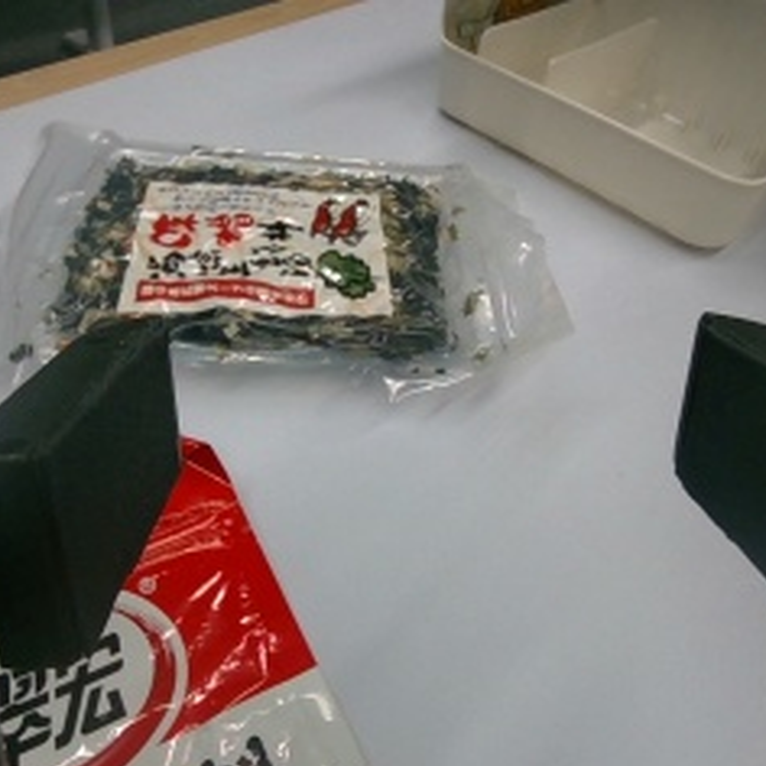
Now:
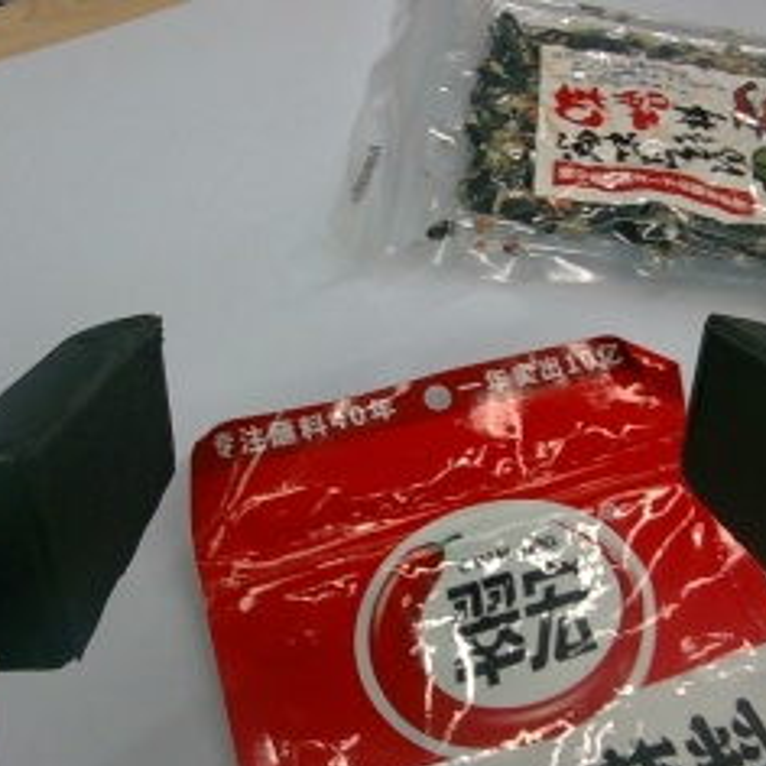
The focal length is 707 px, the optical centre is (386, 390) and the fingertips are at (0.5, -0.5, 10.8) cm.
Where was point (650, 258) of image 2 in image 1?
[212, 355]
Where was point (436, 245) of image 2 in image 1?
[15, 366]
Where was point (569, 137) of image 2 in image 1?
[158, 259]
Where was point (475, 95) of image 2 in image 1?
[79, 230]
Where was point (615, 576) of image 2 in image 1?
[149, 644]
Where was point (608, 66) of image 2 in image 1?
[207, 195]
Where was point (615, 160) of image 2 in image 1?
[196, 274]
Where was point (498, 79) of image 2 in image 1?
[103, 215]
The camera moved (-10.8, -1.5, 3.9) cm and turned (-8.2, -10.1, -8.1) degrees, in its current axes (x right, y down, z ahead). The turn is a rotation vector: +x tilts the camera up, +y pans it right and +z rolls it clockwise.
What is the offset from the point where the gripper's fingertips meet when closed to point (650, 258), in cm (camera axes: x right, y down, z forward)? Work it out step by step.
In image 1: (212, 355)
Lens distortion: small
Corrected for the turn = (212, 355) rotated by (8.2, 10.1, 8.1) degrees = (351, 239)
Parallax in x = 351 − 650 = -299 px
Pixels from centre = 351 − 386 = -35 px
Depth = (focal length × move right − pixels from centre × move ahead) / parallax = (707 × (-10.8) − (-35) × 3.9) / (-299) = (-7635.6 − (-136.5)) / (-299) = -7499.1 / (-299) = 25.1 cm
Right of the camera = (x − centre x) × depth / focal length = (650 − 386) × 25.1 / 707 = 9.4 cm
Down from the camera = (y − centre y) × depth / focal length = (258 − 390) × 25.1 / 707 = -4.7 cm
Offset = (right, down, depth) − fingertips = (9.4, -4.7, 25.1) − (0.5, -0.5, 10.8) = (8.9, -4.2, 14.3) cm
Between the fingers? no
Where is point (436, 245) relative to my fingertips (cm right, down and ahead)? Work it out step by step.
In image 1: (15, 366)
Lens distortion: small
Corrected for the turn = (15, 366) rotated by (8.2, 10.1, 8.1) degrees = (170, 228)
Parallax in x = 170 − 436 = -266 px
Pixels from centre = 170 − 386 = -216 px
Depth = (focal length × move right − pixels from centre × move ahead) / parallax = (707 × (-10.8) − (-216) × 3.9) / (-266) = (-7635.6 − (-842.4)) / (-266) = -6793.2 / (-266) = 25.5 cm
Right of the camera = (x − centre x) × depth / focal length = (436 − 386) × 25.5 / 707 = 1.8 cm
Down from the camera = (y − centre y) × depth / focal length = (245 − 390) × 25.5 / 707 = -5.2 cm
Offset = (right, down, depth) − fingertips = (1.8, -5.2, 25.5) − (0.5, -0.5, 10.8) = (1.3, -4.7, 14.7) cm
Between the fingers? no
